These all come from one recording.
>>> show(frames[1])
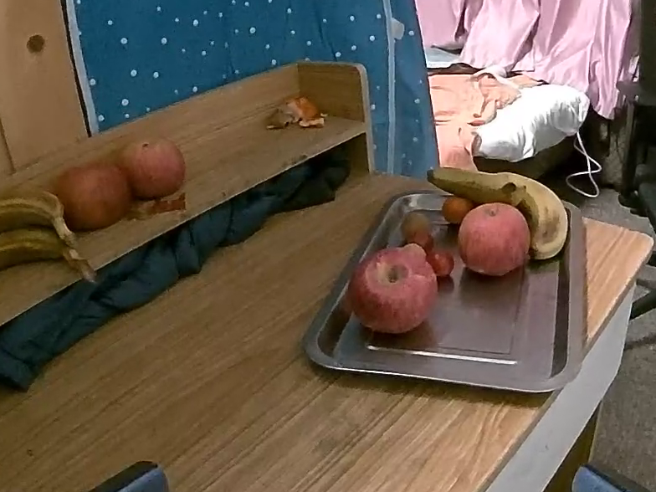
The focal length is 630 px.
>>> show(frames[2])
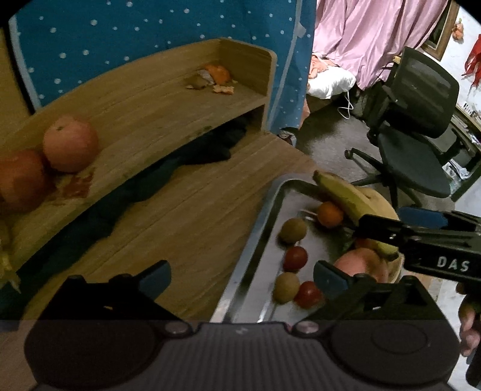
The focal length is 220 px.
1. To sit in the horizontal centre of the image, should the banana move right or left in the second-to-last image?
Right.
